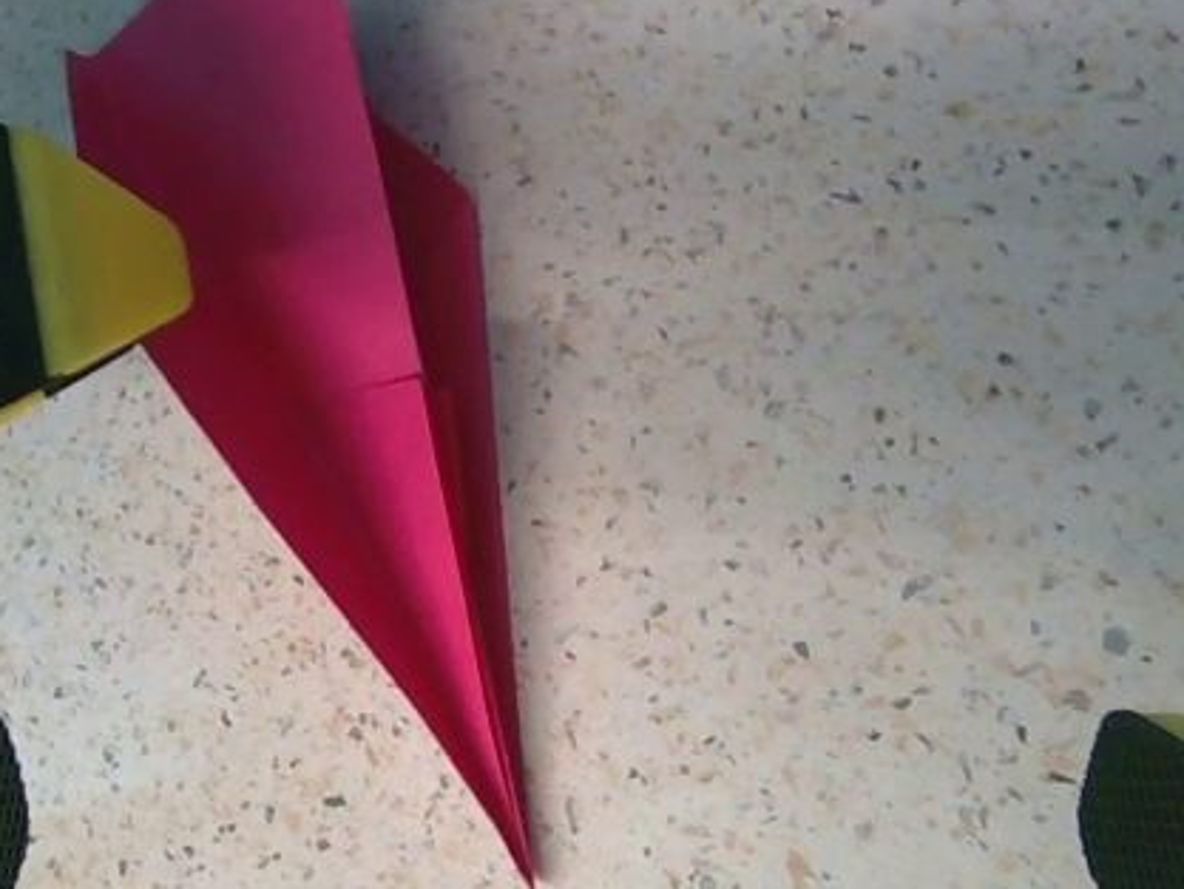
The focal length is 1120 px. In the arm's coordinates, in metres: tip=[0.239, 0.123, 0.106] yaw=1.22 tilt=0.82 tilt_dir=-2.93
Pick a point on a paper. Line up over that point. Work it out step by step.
Paper: pixel (325, 359)
Going straight down, the gripper lands at: (859, 683)
Offset right in the picture ≈ -0.094 m
Offset up in the picture ≈ 0.059 m
Picture right, in the arm's axes = (cos(yaw), sin(yaw)) = (cos(1.22), sin(1.22)) = (0.344, 0.939)
Picture up, in the arm's axes = (-sin(yaw), cos(yaw)) = (-0.939, 0.344)
Move = offset right * picture right + offset up * picture up = -0.094 * (0.344, 0.939) + 0.059 * (-0.939, 0.344) = (-0.088, -0.068) m
Goal = tip + move = (0.239, 0.123) + (-0.088, -0.068) = (0.151, 0.055) m
Distance to move = sqrt((-0.088)^2 + (-0.068)^2) = 0.111 m
Lined up already (within 0.02 m)? 0.111 >= 0.02, so no
